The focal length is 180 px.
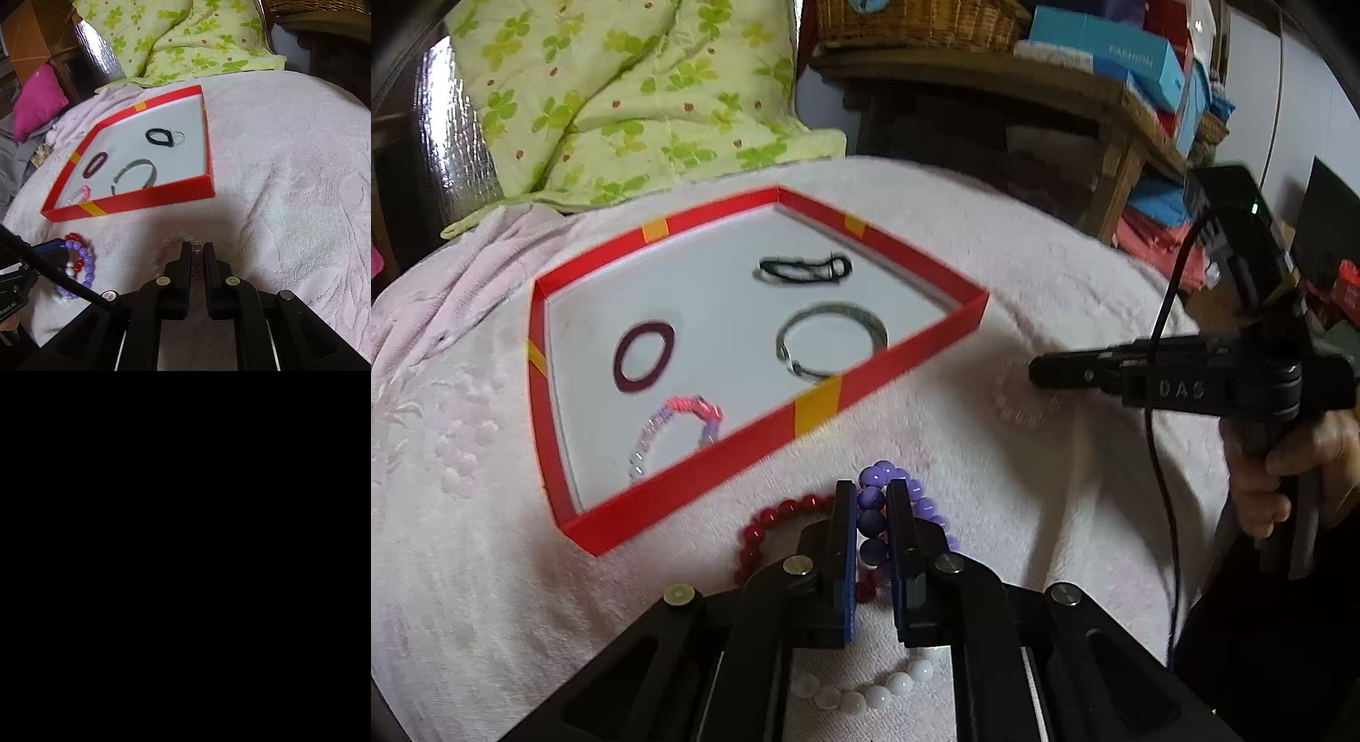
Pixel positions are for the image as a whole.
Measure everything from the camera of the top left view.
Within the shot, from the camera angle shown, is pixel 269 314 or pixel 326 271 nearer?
pixel 269 314

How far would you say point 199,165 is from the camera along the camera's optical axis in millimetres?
192

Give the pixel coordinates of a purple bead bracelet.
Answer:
(85, 261)

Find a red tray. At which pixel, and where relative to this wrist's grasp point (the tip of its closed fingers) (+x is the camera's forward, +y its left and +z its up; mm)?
(163, 196), offset (37, 29, 37)

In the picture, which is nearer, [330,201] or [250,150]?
[330,201]

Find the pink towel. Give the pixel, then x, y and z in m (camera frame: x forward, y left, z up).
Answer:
[306,199], at (0.132, -0.110, -0.011)

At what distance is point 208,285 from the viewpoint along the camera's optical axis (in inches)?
2.93

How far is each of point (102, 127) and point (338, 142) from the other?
472 millimetres

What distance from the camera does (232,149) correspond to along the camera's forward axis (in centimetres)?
20.3

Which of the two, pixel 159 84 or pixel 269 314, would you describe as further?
pixel 159 84

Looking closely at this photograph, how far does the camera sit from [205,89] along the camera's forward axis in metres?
0.381

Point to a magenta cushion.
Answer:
[38,99]

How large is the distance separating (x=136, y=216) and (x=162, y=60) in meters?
0.776

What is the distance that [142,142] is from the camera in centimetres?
26.4

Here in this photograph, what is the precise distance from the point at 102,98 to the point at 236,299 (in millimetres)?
653

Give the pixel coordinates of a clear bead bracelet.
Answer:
(169, 243)

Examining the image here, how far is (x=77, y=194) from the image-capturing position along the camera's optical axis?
239 mm

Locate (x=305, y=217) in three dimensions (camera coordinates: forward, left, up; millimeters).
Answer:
(121, -101, -25)

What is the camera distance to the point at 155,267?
0.431 ft

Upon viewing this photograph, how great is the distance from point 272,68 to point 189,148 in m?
0.502

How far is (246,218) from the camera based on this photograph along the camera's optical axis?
137mm

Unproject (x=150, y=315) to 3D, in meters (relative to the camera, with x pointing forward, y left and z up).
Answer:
(0.054, 0.014, -0.050)
